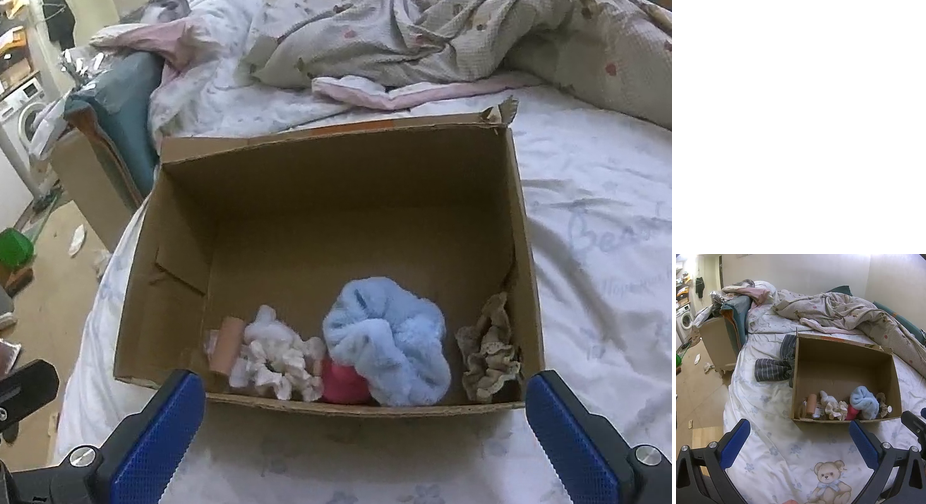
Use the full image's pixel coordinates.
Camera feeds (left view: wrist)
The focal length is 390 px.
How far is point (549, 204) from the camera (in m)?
0.389
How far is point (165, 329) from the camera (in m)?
0.295
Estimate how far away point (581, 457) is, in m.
0.069
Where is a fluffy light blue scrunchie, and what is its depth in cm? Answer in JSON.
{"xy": [385, 338], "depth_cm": 22.9}
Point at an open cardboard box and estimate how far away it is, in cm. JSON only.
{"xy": [517, 231], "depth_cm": 23.1}
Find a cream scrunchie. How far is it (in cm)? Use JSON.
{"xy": [277, 364], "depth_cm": 27.9}
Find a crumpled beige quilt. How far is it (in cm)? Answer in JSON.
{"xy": [561, 22], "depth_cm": 53.0}
